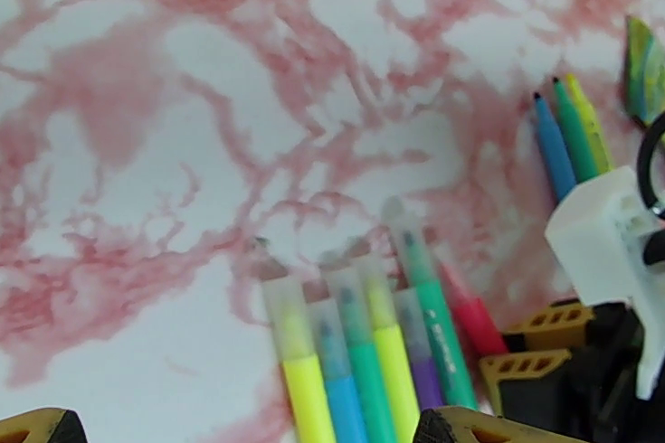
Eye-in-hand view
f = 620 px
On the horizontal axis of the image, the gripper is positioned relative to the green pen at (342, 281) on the left.
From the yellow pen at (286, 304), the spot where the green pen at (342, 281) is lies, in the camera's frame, 1.0 inches right, 0.3 inches up and 0.5 inches forward.
